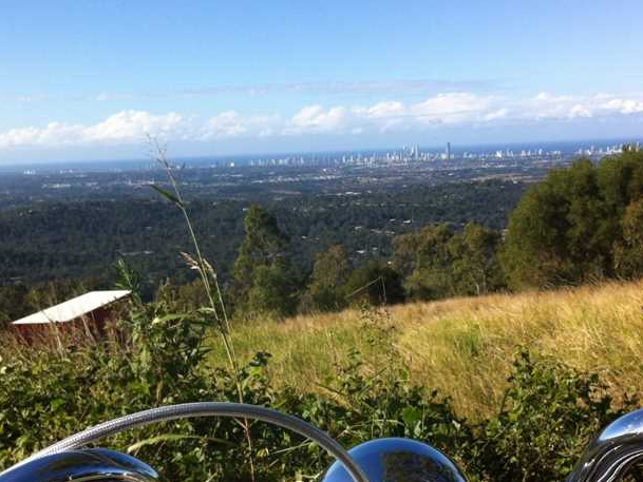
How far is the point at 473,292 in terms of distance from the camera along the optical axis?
21421mm

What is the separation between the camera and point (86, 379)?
3224 mm

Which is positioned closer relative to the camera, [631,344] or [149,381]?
[149,381]

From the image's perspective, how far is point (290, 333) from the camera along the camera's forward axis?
649 centimetres

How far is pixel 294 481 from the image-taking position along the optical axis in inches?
91.3

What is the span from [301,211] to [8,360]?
32.0 metres

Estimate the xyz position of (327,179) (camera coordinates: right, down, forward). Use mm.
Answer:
(386, -3353, 35537)

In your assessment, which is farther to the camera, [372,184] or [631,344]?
[372,184]

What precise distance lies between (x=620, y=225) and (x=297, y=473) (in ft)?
102

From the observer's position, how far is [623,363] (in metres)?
3.34

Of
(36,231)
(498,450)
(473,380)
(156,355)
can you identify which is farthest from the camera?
(36,231)

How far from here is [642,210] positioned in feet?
92.6

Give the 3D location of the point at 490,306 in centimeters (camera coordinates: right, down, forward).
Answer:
(204, 79, 756)

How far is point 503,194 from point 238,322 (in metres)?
48.3

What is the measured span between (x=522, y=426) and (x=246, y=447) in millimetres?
1084

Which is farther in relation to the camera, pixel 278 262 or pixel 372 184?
pixel 372 184

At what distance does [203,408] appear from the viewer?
2.47ft

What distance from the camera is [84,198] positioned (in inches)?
495

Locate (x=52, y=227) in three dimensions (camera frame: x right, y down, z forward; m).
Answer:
(-5.93, -0.29, 14.70)

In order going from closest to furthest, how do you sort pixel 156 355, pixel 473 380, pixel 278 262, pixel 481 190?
pixel 156 355 < pixel 473 380 < pixel 278 262 < pixel 481 190

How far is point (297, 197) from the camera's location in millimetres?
20160

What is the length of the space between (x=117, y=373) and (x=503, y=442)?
5.82ft

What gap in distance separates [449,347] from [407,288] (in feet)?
98.2
